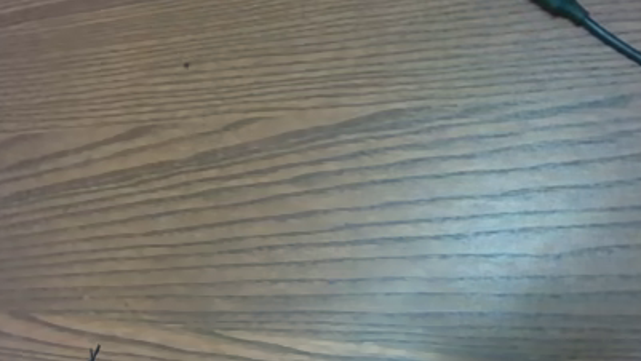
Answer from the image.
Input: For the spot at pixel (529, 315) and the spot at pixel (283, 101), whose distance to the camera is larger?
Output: The spot at pixel (283, 101).
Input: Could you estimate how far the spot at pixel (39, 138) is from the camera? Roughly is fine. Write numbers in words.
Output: Thirty-six centimetres.
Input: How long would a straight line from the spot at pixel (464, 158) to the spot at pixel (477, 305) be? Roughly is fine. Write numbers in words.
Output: Seven centimetres.
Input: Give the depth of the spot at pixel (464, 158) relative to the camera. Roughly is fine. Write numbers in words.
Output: Twenty-five centimetres.
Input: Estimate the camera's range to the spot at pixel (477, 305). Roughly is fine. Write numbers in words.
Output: Twenty-four centimetres.
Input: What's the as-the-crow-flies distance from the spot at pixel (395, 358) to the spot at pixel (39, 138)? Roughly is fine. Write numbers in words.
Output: Twenty-eight centimetres.
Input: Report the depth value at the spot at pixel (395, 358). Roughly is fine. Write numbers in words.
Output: Twenty-five centimetres.
